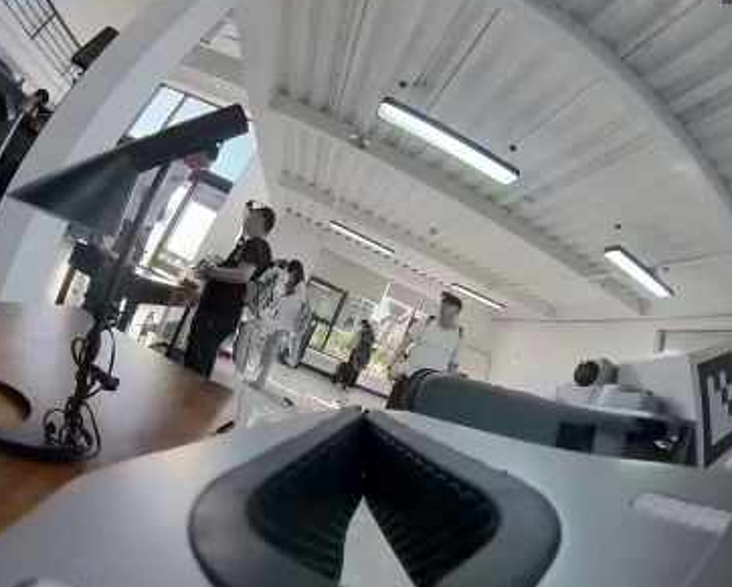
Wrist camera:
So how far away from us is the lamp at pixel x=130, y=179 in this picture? Roughly 31.2 cm.
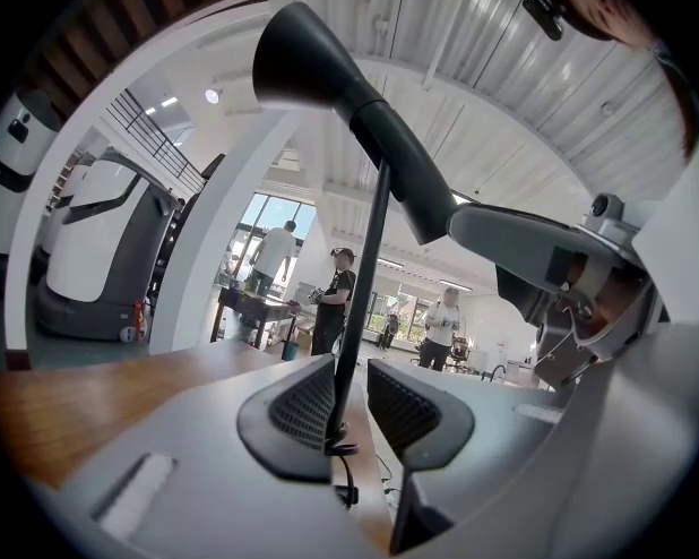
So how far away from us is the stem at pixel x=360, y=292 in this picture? Roughly 10.7 cm.
